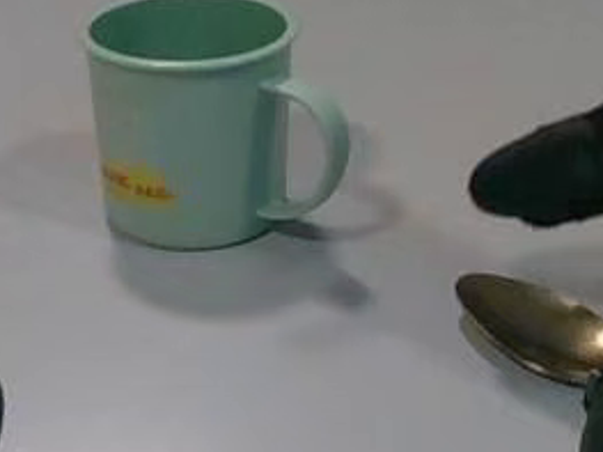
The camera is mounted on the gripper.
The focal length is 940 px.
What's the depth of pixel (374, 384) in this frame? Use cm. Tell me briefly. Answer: 30.5 centimeters.
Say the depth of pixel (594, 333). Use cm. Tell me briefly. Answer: Estimated at 31.1 centimeters.
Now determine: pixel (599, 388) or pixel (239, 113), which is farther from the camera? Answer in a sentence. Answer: That would be pixel (239, 113).
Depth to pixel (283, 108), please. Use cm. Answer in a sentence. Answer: I'd estimate 35.0 centimeters.
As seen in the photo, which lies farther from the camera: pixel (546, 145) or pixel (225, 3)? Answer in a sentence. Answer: Pixel (225, 3) is further.
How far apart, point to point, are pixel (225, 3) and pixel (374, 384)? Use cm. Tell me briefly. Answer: approx 17.2 centimeters
